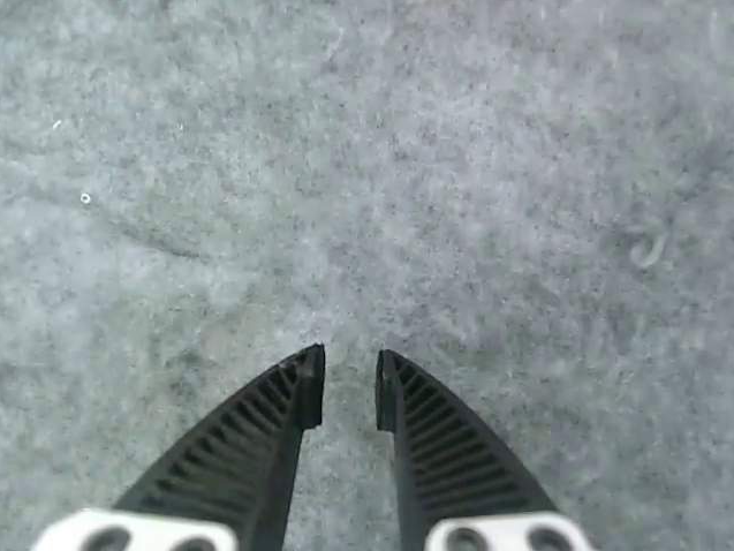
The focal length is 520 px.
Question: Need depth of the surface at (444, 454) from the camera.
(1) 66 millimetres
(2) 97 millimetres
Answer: 2

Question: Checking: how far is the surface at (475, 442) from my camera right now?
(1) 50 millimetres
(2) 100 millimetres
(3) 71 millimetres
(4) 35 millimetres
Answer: 2

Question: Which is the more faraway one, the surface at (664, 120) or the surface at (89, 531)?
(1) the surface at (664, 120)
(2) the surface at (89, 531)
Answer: 1

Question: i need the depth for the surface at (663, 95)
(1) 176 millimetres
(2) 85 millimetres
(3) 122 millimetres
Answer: 1

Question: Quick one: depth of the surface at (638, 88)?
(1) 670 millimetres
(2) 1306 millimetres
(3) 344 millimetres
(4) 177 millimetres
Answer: 4

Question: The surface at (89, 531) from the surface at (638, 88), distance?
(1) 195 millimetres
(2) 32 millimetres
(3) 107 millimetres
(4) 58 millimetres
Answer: 1

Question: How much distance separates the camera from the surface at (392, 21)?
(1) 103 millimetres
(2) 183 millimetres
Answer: 2

